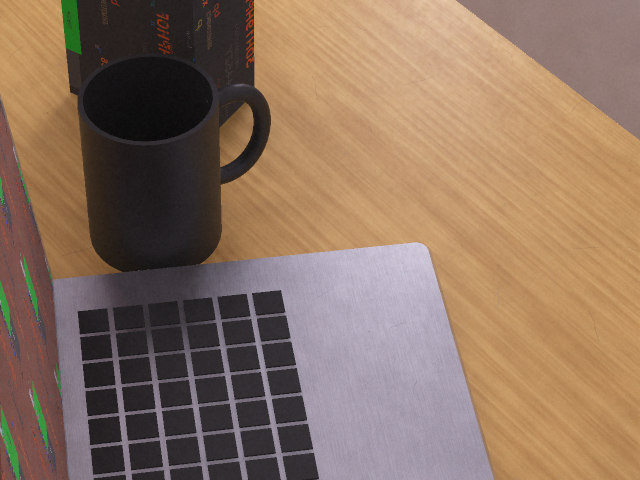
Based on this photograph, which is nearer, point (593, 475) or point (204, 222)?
point (593, 475)

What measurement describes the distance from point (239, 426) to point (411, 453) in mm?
89

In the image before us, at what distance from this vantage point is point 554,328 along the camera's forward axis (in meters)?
1.010

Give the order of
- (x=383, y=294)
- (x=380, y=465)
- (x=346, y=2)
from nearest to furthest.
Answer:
1. (x=380, y=465)
2. (x=383, y=294)
3. (x=346, y=2)

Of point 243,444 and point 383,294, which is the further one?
point 383,294

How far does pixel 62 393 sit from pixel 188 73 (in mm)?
191

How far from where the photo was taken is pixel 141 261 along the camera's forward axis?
1023mm

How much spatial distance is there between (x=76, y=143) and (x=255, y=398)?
0.777 ft

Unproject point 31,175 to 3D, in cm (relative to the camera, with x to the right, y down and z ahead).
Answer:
(-17.0, -3.8, 108.9)

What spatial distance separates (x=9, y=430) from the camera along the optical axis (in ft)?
2.390

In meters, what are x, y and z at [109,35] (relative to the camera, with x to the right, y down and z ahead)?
(-0.124, -0.121, 1.086)

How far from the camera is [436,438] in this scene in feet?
3.081

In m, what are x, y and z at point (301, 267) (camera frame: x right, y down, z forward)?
(-0.010, 0.015, 1.023)

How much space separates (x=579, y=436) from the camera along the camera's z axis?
0.957 m

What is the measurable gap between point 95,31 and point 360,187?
0.597 ft

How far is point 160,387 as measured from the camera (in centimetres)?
95.8

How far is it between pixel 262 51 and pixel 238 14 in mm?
93

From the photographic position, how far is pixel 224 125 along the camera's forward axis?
1123 millimetres

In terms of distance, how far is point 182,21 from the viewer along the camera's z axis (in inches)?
41.06

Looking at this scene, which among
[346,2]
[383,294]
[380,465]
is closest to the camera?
[380,465]

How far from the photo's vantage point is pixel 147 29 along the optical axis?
3.490 feet

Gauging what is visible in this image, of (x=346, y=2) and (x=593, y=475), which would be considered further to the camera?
(x=346, y=2)

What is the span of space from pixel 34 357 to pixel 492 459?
0.245 meters
